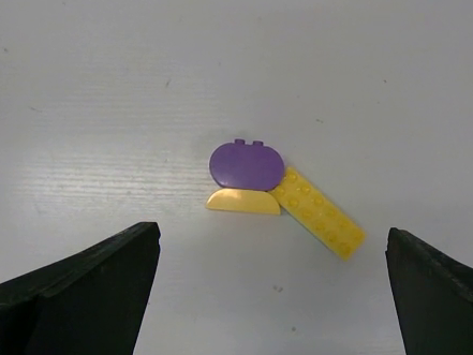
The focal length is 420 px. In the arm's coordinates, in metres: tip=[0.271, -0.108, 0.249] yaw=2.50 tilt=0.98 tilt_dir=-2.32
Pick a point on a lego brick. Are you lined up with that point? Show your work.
Lego brick: at (295, 194)
Going straight down, the gripper lands at: (240, 229)
Error right in the image ~ 0.047 m
Error up in the image ~ 0.031 m
Image right, in the arm's axes = (cos(yaw), sin(yaw)) = (cos(2.50), sin(2.50)) = (-0.801, 0.598)
Image up, in the arm's axes = (-sin(yaw), cos(yaw)) = (-0.598, -0.801)
Move = error right * image right + error up * image up = 0.047 * (-0.801, 0.598) + 0.031 * (-0.598, -0.801) = (-0.056, 0.003) m
Goal = tip + move = (0.271, -0.108) + (-0.056, 0.003) = (0.215, -0.105) m
Length of the move = sqrt((-0.056)**2 + 0.003**2) = 0.056 m
Lined up (within 0.02 m)? 0.056 >= 0.02, so no
